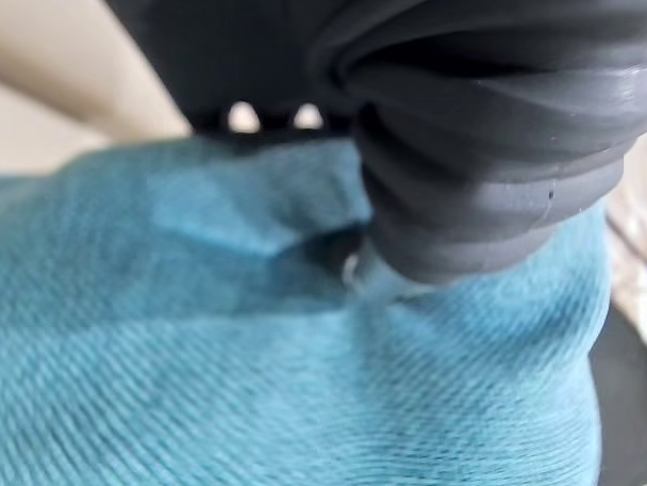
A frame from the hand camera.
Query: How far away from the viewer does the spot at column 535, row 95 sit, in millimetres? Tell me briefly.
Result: Looks like 48 mm.
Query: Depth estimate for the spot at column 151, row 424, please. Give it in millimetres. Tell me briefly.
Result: Approximately 75 mm.
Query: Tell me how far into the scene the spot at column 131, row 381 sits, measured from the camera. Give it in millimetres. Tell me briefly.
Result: Depth: 79 mm.
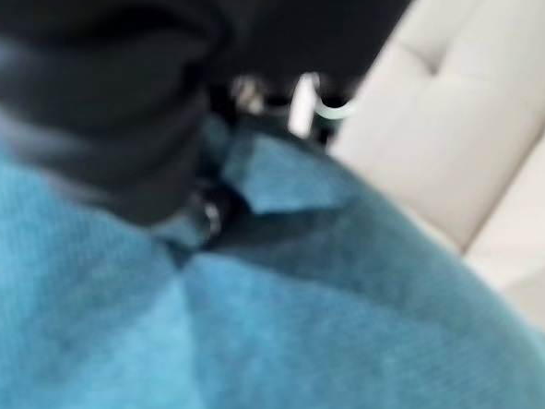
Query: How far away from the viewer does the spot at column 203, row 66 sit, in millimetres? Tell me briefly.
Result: Looks like 56 mm.
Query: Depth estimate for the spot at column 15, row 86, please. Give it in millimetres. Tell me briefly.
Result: Approximately 42 mm.
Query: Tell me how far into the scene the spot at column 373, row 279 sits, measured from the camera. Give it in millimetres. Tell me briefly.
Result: Depth: 82 mm.
